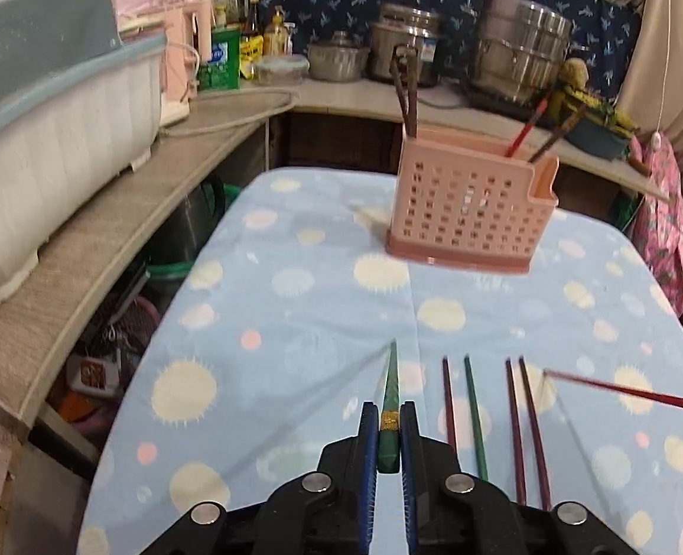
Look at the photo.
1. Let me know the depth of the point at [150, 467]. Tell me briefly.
Around 22.9 centimeters.
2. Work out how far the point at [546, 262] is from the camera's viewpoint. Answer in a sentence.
I'd say 44.0 centimeters.
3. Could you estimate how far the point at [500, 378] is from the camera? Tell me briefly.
30.2 centimeters or so.
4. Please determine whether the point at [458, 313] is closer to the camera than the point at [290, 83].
yes
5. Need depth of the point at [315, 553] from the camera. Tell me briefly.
5.7 centimeters or so.
